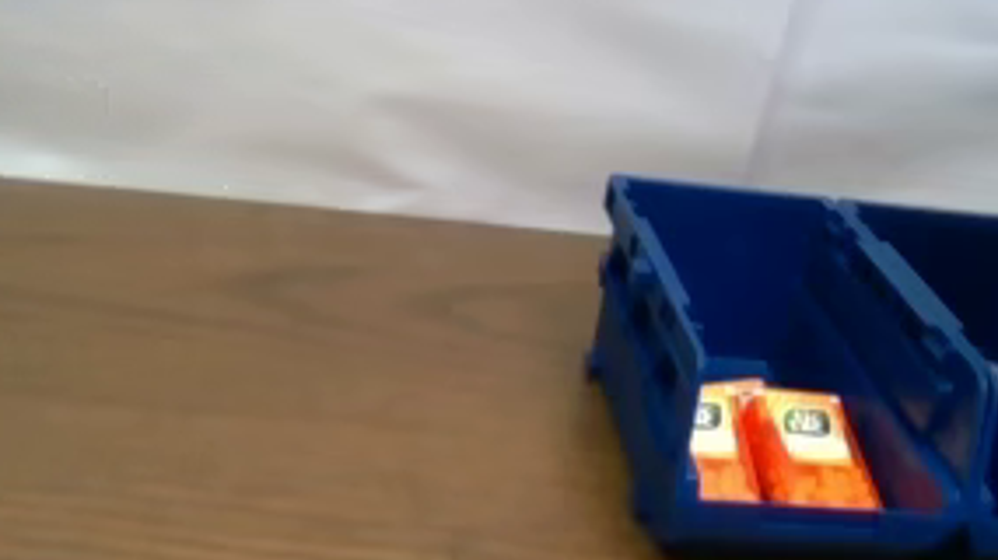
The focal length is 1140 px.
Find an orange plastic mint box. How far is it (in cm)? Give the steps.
Position in the image: (814, 474)
Opposite edges: (747, 449), (856, 449)
Size in pixels = 856 - 747 = 109 px
Real size: about 3.9 cm
Distance from the camera = focal length * real size / size in pixels = 1140 * 3.9 / 109 = 40.8 cm
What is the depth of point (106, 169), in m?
0.601
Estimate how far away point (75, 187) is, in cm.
59.9
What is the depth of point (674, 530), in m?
0.380
